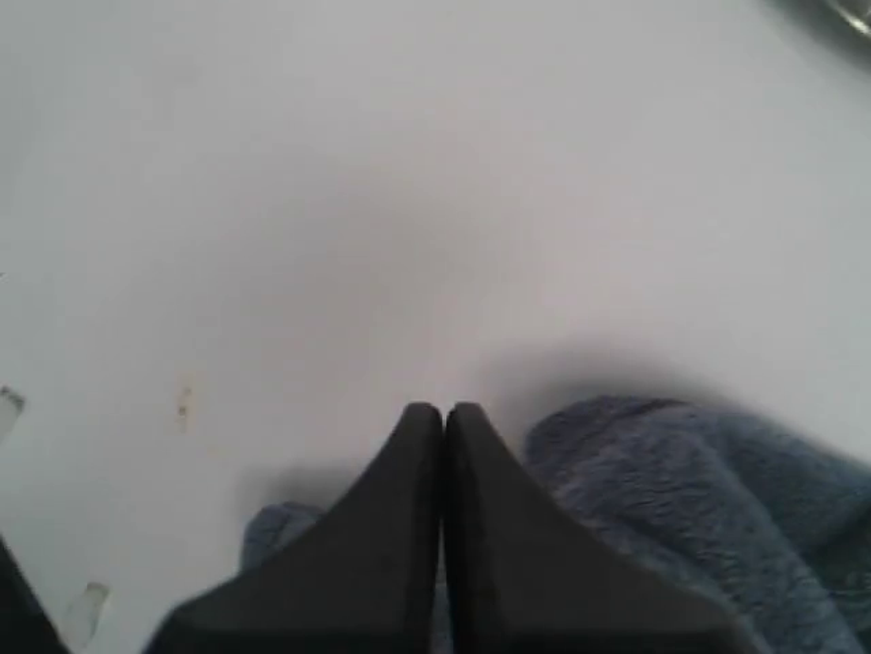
<question>Do you know how far the fingertips are from the towel near x=708, y=491? Reply in plain English.</question>
<answer>87mm from the fingertips.</answer>
